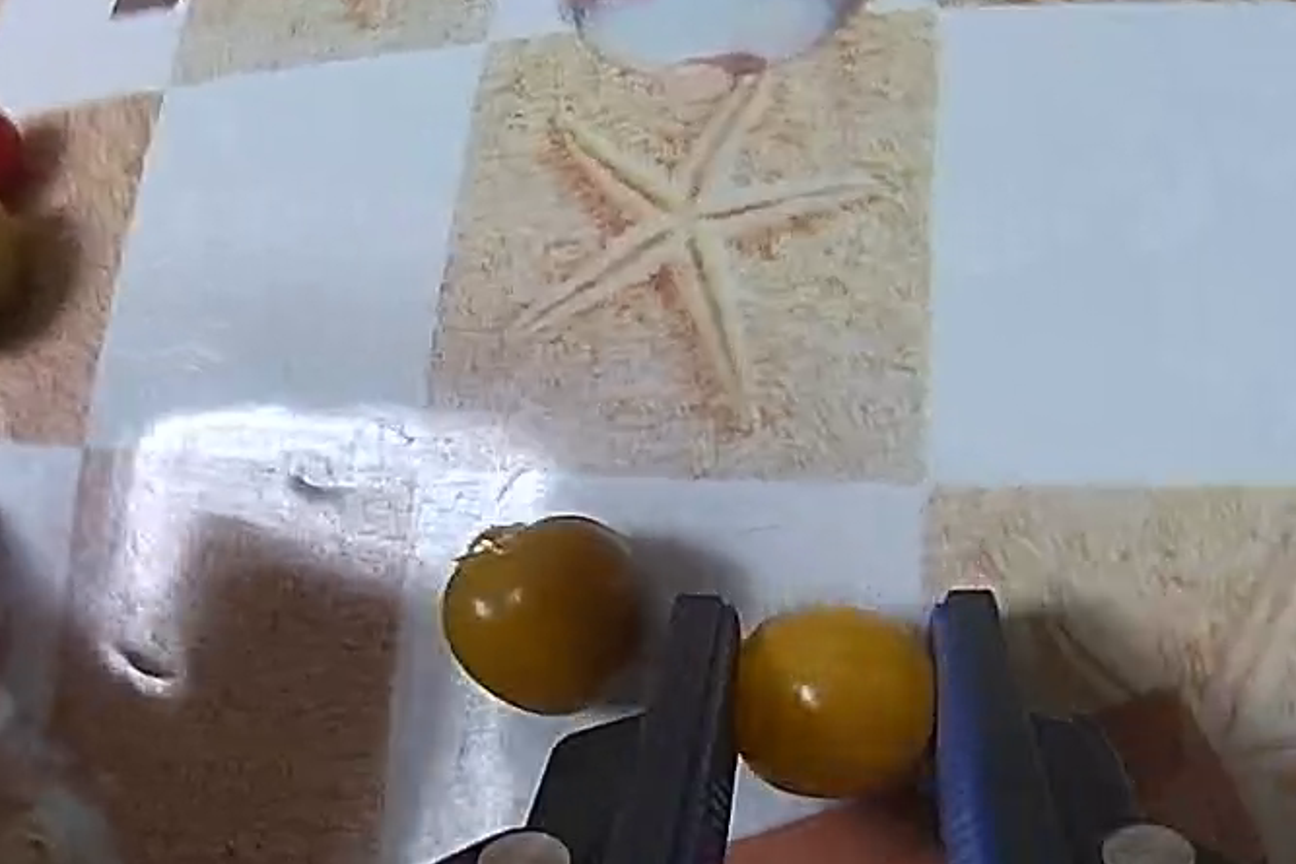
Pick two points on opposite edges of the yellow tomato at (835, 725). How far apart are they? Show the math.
Physical size ≈ 1.9 cm
Edges: (835, 606), (835, 797)
Size in the image = 797 − 606 = 191 px
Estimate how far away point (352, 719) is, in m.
0.142
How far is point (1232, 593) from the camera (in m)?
0.126
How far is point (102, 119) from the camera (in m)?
0.185
